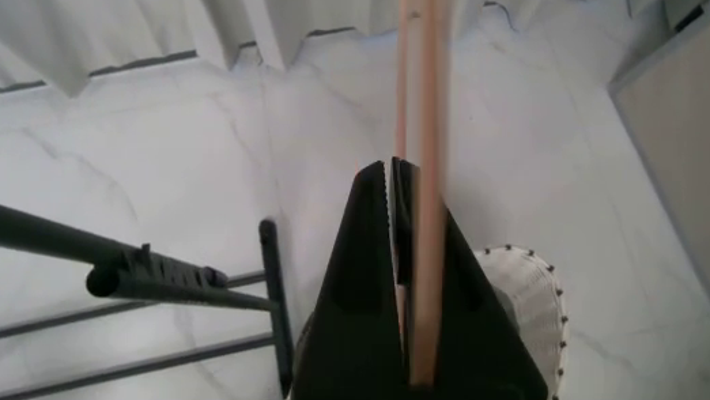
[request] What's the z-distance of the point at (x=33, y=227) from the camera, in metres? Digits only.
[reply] 0.250
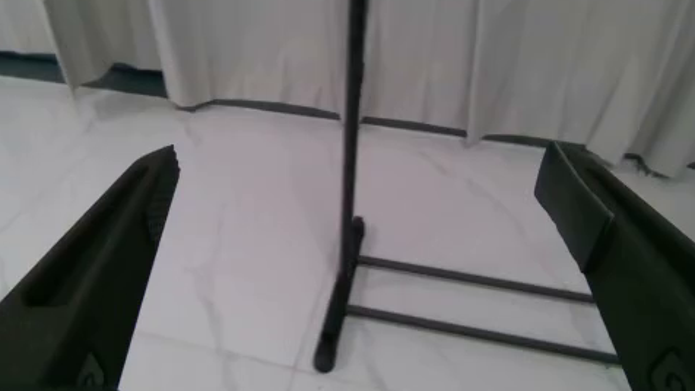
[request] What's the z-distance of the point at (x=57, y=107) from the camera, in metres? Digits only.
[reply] 1.576
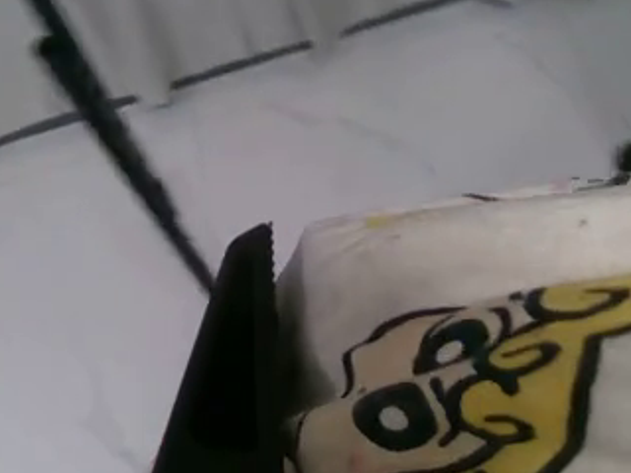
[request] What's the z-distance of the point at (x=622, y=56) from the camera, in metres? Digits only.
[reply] 1.355
